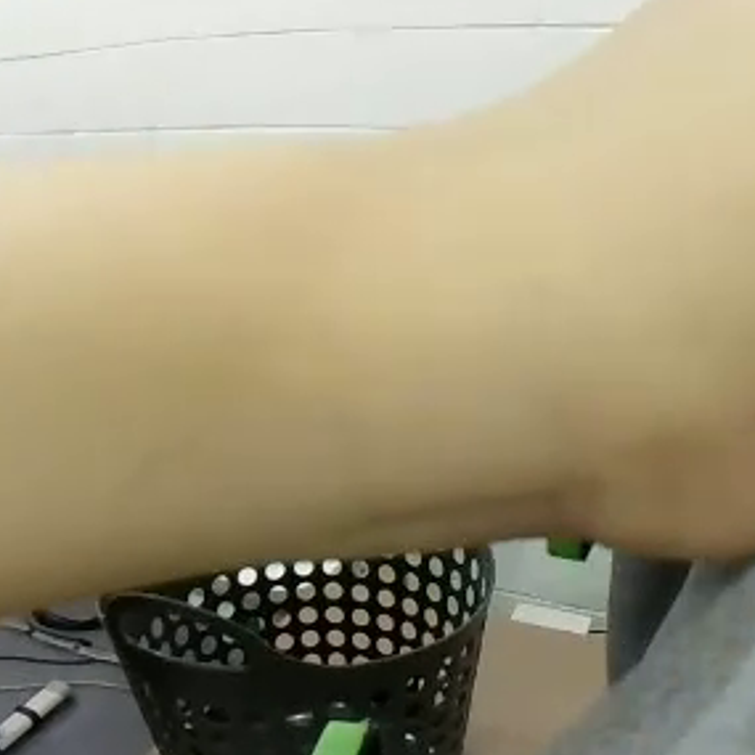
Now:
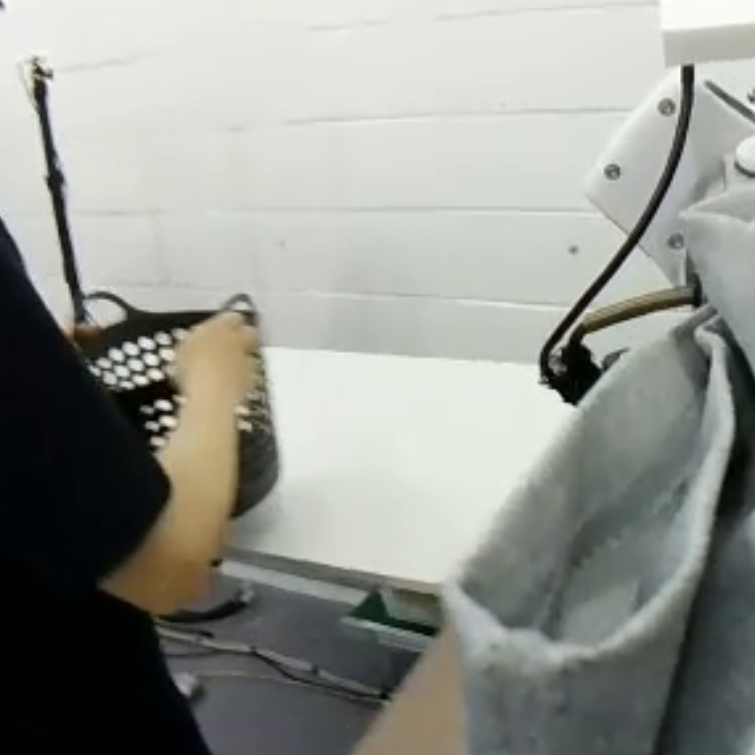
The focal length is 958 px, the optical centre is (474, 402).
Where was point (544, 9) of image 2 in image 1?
[458, 23]
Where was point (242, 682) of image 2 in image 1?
[113, 693]
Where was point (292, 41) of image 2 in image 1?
[208, 42]
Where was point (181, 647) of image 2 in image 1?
[57, 654]
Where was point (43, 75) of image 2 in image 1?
out of view
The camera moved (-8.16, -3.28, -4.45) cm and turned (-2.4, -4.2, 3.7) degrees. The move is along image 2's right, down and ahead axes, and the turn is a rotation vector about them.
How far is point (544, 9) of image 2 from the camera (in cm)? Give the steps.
In image 1: (458, 23)
Lens distortion: too large to triangulate
Estimated depth ≈ 165.0 cm
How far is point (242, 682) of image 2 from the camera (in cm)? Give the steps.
In image 1: (113, 693)
Lens distortion: too large to triangulate
Estimated depth ≈ 211.5 cm
